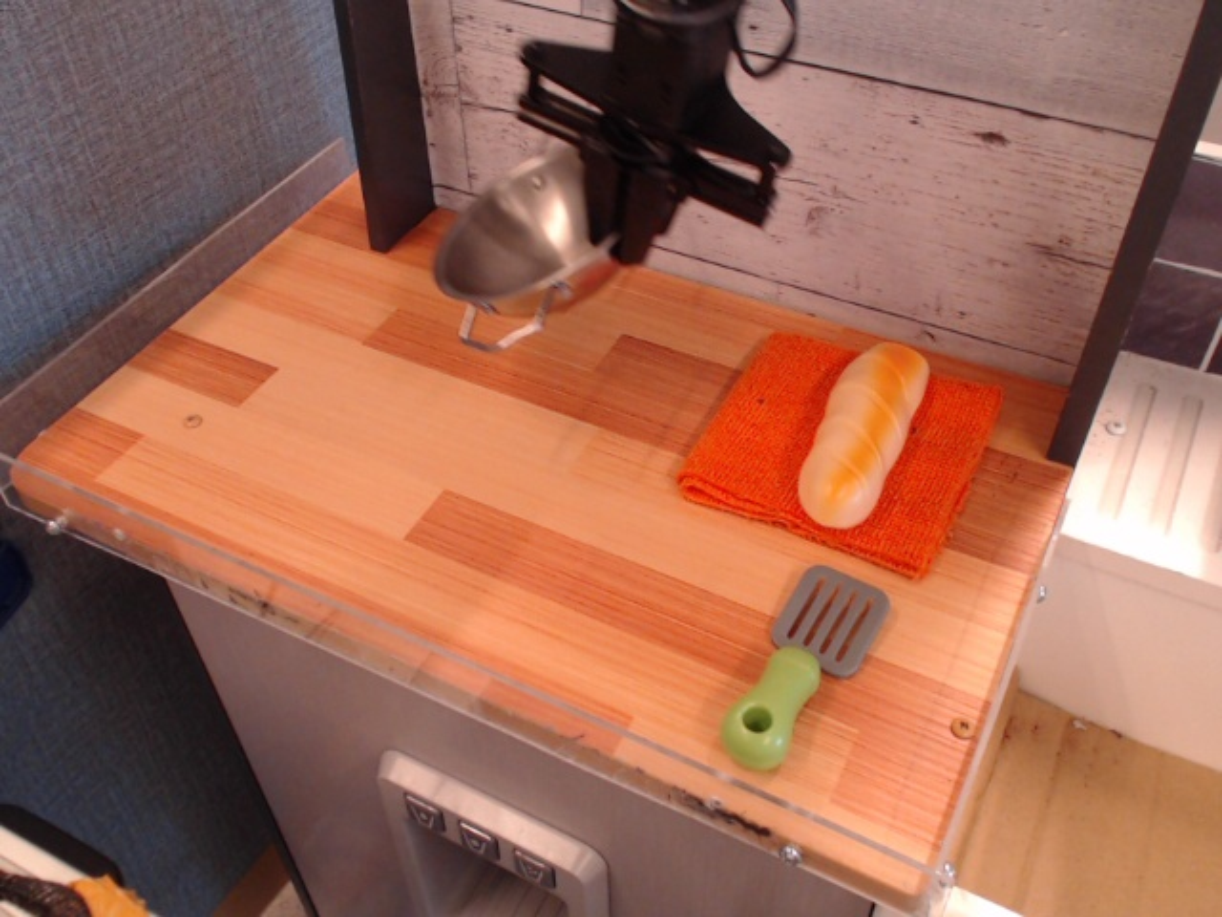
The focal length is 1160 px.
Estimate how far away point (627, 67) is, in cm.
37.9
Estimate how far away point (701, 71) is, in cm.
38.5
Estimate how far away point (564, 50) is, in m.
0.408
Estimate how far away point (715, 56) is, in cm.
39.2
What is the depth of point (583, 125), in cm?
41.4
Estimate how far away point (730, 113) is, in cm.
40.1
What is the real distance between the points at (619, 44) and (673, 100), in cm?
2.4
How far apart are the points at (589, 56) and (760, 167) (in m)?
0.075
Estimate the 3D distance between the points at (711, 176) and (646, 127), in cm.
3.2
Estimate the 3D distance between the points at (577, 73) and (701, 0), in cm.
6.4
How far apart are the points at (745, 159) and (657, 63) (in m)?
0.043
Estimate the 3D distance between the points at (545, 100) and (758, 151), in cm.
8.3
